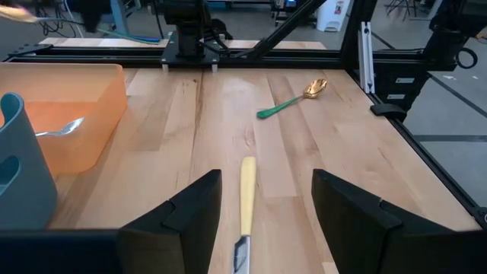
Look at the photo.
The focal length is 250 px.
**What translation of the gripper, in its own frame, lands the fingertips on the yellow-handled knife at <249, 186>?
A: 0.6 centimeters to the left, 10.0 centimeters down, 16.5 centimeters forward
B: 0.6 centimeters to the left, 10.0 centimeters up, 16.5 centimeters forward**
A

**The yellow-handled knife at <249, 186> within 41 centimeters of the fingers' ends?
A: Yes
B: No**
A

